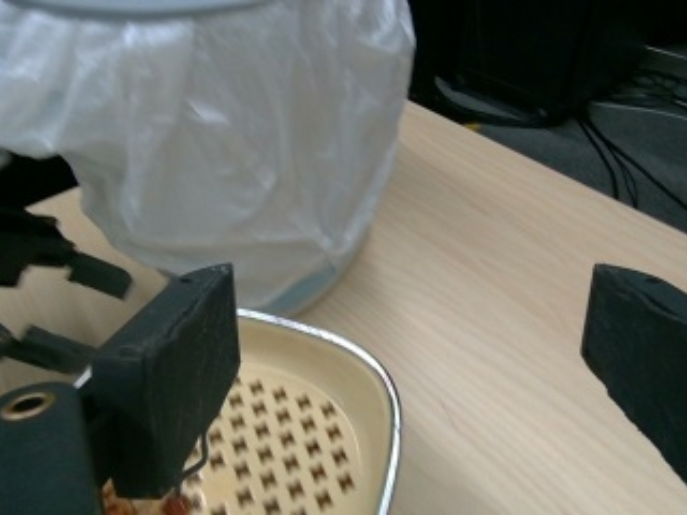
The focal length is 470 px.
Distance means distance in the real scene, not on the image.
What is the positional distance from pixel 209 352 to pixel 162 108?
0.18 m

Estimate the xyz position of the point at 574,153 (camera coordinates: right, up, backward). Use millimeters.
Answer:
(816, 368, -1600)

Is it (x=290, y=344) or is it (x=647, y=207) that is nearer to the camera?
(x=290, y=344)

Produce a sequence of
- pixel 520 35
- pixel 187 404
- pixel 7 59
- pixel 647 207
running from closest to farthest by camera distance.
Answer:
pixel 187 404 < pixel 7 59 < pixel 647 207 < pixel 520 35

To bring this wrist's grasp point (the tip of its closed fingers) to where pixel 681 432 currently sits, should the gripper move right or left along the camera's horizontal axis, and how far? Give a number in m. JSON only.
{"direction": "right", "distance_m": 0.036}

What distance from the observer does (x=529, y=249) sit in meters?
0.43

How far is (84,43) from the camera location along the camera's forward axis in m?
0.21

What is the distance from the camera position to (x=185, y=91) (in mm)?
221

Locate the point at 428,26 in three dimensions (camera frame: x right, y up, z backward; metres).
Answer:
(0.318, 0.862, -1.720)

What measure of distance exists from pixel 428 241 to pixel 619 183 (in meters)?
1.34

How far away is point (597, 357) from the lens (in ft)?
0.29

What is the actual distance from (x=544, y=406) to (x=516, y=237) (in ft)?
0.58

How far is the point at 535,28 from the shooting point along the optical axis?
1564 mm

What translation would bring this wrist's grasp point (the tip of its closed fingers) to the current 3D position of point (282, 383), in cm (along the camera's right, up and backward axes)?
(-4.5, -5.5, -11.9)

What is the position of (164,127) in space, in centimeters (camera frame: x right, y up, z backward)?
(-8.7, 6.3, -23.1)

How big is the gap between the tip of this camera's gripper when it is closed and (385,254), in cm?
32.1

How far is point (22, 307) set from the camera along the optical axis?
1.354 ft

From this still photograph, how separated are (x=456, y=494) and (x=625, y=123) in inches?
74.14

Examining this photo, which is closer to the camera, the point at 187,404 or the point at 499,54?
the point at 187,404

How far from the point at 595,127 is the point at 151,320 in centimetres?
196.7

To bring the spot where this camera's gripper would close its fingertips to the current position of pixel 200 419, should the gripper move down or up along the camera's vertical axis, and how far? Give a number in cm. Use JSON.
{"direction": "down", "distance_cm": 2.0}

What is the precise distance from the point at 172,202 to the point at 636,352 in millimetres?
238

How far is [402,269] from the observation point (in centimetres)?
41.8

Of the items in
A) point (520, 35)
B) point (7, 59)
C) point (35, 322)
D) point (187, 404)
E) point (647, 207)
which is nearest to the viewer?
point (187, 404)

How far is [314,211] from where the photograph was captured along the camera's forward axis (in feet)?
1.00

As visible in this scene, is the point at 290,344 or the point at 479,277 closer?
the point at 290,344

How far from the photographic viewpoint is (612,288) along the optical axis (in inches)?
3.24
